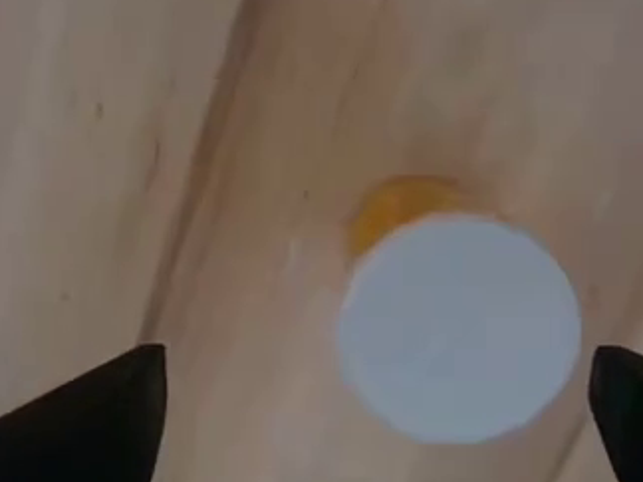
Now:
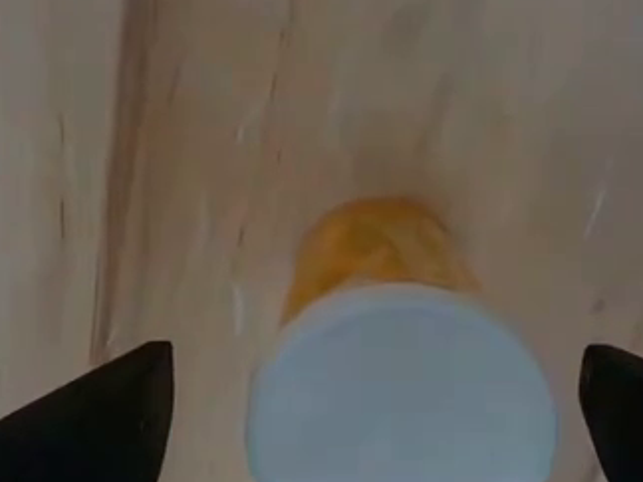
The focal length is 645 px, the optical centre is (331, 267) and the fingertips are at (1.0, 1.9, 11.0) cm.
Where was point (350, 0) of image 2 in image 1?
[427, 12]
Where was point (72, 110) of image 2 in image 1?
[182, 67]
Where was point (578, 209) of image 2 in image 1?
[586, 205]
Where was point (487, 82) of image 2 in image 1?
[526, 92]
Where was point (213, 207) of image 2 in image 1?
[285, 169]
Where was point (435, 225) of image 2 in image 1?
[471, 202]
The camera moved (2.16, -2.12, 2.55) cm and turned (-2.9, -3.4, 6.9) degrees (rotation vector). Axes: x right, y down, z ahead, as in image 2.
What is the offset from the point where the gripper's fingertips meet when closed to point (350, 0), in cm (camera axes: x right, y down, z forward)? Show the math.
Same point in image 1: (427, 12)
Lens distortion: small
Without the rotation = (427, 12) rotated by (2.9, 3.4, -6.9) degrees = (435, -42)
Disparity in x = 435 - 350 = 85 px
Pixels from centre = 435 - 331 = 104 px
Depth = (focal length * move right - pixels from centre * move ahead) / disparity = (645 * 2.16 - 104 * 2.55) / 85 = (1393.2 - 265.2) / 85 = 1128 / 85 = 13.3 cm
Right of the camera = (x - centre x) * depth / focal length = (350 - 331) * 13.3 / 645 = 0.4 cm
Down from the camera = (y - centre y) * depth / focal length = (0 - 267) * 13.3 / 645 = -5.5 cm
From the fingertips = (right, down, depth) - fingertips = (0.4, -5.5, 13.3) - (1.0, 1.9, 11.0) = (-0.6, -7.4, 2.3) cm
Between the fingers? no
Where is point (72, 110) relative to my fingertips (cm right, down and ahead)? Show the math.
Same point in image 1: (182, 67)
Lens distortion: small
Without the rotation = (182, 67) rotated by (2.9, 3.4, -6.9) degrees = (195, 51)
Disparity in x = 195 - 72 = 123 px
Pixels from centre = 195 - 331 = -136 px
Depth = (focal length * move right - pixels from centre * move ahead) / disparity = (645 * 2.16 - (-136) * 2.55) / 123 = (1393.2 - (-346.8)) / 123 = 1740 / 123 = 14.1 cm
Right of the camera = (x - centre x) * depth / focal length = (72 - 331) * 14.1 / 645 = -5.7 cm
Down from the camera = (y - centre y) * depth / focal length = (110 - 267) * 14.1 / 645 = -3.4 cm
From the fingertips = (right, down, depth) - fingertips = (-5.7, -3.4, 14.1) - (1.0, 1.9, 11.0) = (-6.7, -5.3, 3.1) cm
Between the fingers? no
